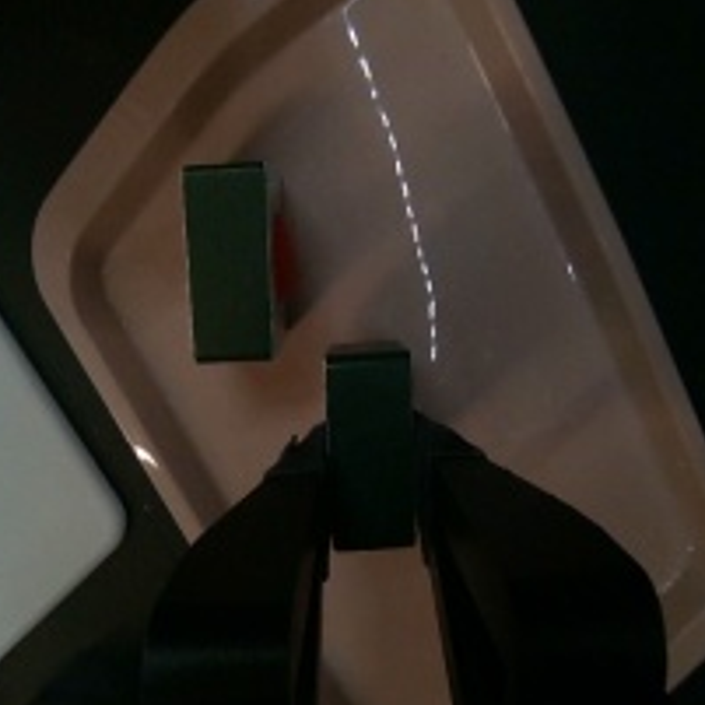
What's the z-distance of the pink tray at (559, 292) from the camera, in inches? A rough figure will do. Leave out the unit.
7
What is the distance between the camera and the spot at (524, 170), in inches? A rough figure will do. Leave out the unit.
7
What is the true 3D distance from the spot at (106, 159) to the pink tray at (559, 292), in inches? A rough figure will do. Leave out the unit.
5
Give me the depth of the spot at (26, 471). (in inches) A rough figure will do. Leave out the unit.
7
